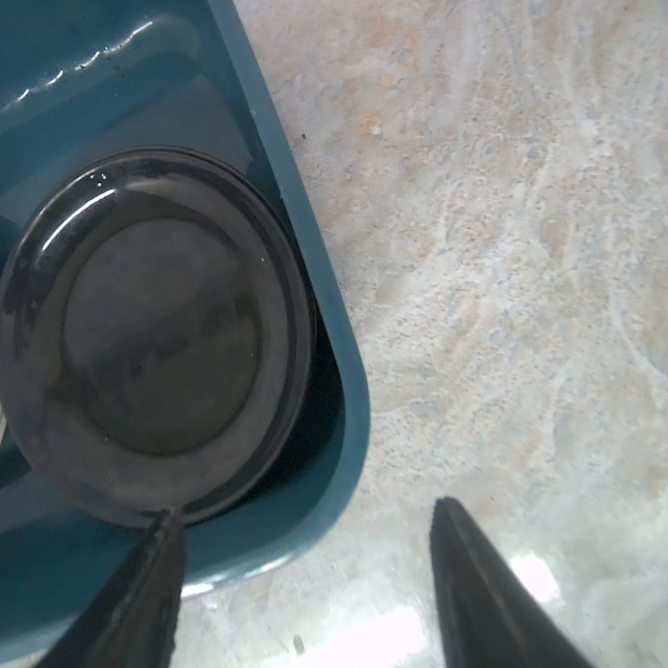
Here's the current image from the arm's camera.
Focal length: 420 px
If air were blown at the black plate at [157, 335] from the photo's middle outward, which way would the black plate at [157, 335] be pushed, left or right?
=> left
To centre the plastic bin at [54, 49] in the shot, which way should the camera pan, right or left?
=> left
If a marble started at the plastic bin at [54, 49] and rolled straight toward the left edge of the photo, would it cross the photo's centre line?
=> no
